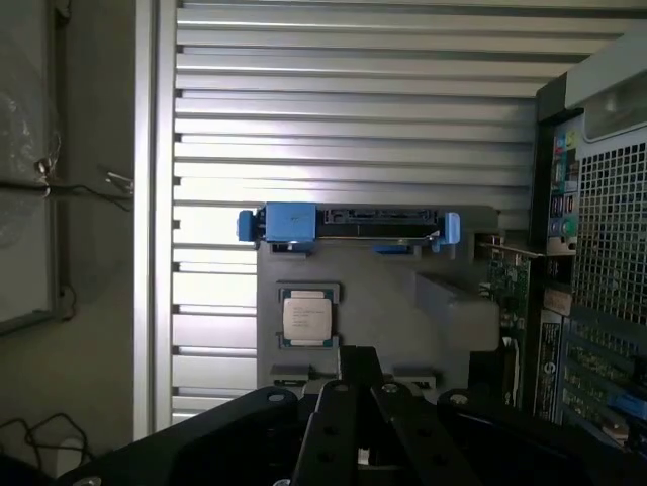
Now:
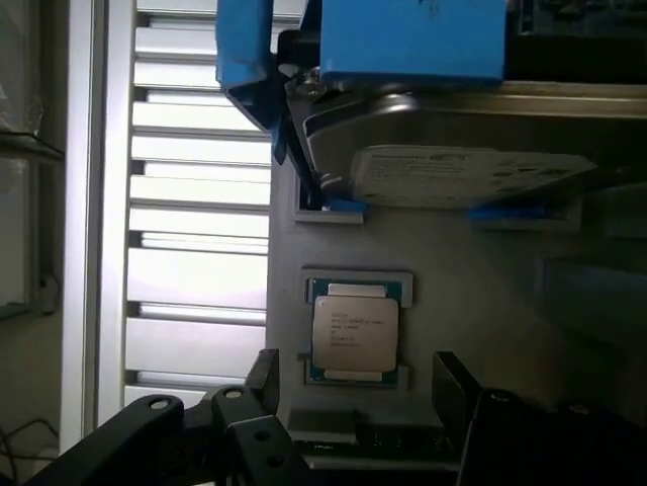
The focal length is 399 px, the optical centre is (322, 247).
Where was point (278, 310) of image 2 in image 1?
[263, 307]
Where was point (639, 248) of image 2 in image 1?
[467, 266]
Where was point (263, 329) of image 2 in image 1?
[254, 319]
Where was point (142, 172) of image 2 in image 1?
[179, 227]
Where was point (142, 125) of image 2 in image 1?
[179, 199]
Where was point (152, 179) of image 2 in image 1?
[186, 231]
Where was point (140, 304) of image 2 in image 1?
[179, 305]
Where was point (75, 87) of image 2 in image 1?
[139, 178]
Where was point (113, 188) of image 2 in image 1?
[162, 239]
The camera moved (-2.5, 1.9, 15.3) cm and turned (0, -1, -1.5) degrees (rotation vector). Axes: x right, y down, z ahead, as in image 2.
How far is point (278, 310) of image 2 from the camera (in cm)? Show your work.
Match in image 1: (263, 307)
Lens distortion: small
Without the rotation = (263, 307) rotated by (0, 1, 1.5) degrees = (269, 305)
Shift in x = 269 - 278 = -9 px, too small to triangulate
Depth by eye: about 21.3 cm
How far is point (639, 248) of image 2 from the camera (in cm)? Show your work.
Match in image 1: (467, 266)
Lens distortion: small
Without the rotation = (467, 266) rotated by (0, 1, 1.5) degrees = (474, 270)
Shift in x = 474 - 639 = -165 px
Pixels from centre = 474 - 322 = 152 px
Depth = (focal length * move right - pixels from centre * move ahead) / shift = (399 * (-2.5) - 152 * 15.3) / (-165) = (-997.5 - 2325.6) / (-165) = -3323.1 / (-165) = 20.1 cm
